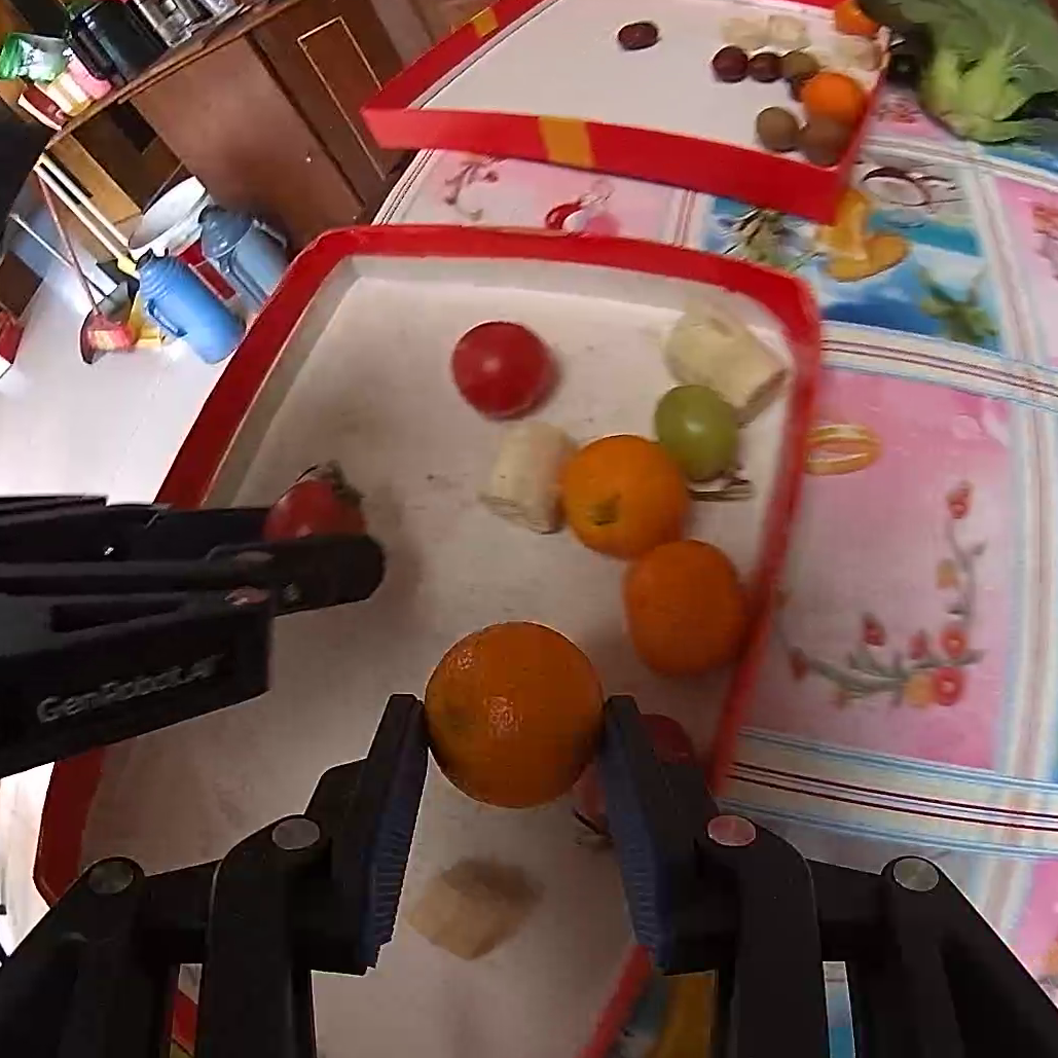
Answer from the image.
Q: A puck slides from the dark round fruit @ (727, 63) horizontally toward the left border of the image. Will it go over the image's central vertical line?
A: yes
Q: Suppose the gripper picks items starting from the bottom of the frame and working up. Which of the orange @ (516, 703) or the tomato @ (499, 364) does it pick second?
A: the tomato
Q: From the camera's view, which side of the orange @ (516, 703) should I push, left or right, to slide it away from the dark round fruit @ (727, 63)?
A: right
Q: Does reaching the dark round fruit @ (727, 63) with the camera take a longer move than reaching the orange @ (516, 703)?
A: yes
